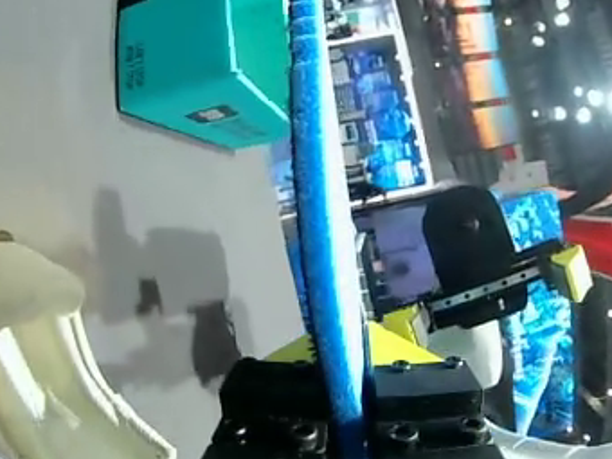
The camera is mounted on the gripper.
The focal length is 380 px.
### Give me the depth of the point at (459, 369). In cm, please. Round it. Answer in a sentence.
The distance from the camera to the point at (459, 369) is 7 cm.

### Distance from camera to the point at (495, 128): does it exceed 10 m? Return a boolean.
False

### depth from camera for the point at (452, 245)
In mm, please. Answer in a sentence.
The camera is separated from the point at (452, 245) by 275 mm.

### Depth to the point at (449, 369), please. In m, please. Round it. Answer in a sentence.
The range from the camera to the point at (449, 369) is 0.07 m.

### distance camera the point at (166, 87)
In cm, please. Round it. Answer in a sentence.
The distance between the lens and the point at (166, 87) is 35 cm.

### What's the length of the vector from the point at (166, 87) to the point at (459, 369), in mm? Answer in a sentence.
The 3D distance between the point at (166, 87) and the point at (459, 369) comes to 370 mm.

